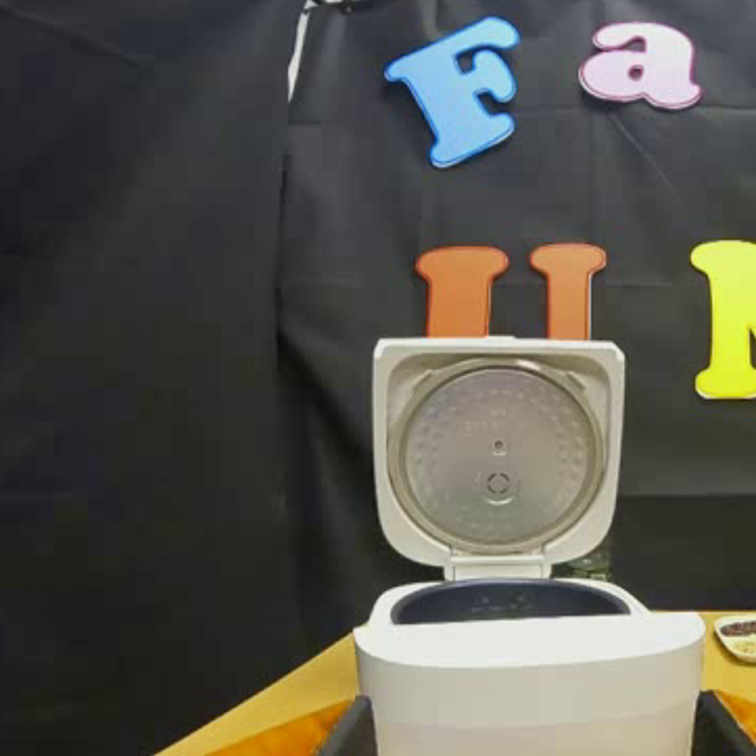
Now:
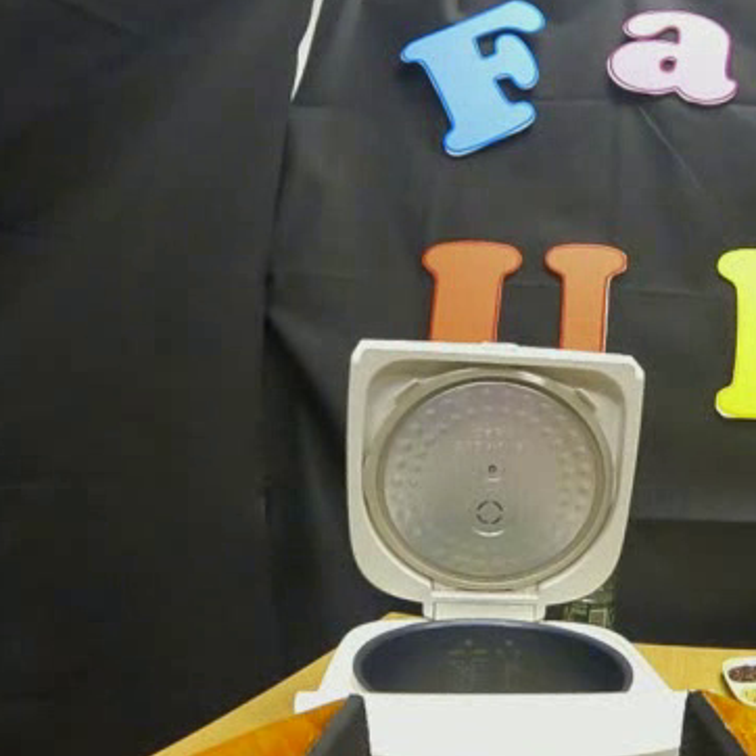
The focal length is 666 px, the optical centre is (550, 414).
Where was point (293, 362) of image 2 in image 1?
[303, 367]
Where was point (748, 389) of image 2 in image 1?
[726, 371]
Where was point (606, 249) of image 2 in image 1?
[586, 247]
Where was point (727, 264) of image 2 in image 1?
[700, 256]
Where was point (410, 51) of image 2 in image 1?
[393, 69]
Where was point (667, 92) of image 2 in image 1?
[636, 99]
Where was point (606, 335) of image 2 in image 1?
[591, 326]
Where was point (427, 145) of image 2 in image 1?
[414, 158]
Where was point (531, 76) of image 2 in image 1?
[508, 89]
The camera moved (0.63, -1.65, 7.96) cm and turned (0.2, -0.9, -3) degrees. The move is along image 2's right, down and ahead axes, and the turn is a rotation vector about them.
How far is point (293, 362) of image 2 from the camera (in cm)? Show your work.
In image 1: (303, 367)
Lens distortion: too large to triangulate
Estimated depth: about 95.8 cm
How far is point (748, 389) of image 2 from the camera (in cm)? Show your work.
In image 1: (726, 371)
Lens distortion: small
Without the rotation = (726, 371) rotated by (-0.2, 0.9, 3) degrees = (739, 383)
Disparity in x = 739 - 748 = -9 px, too small to triangulate
Estimated depth: about 91.2 cm
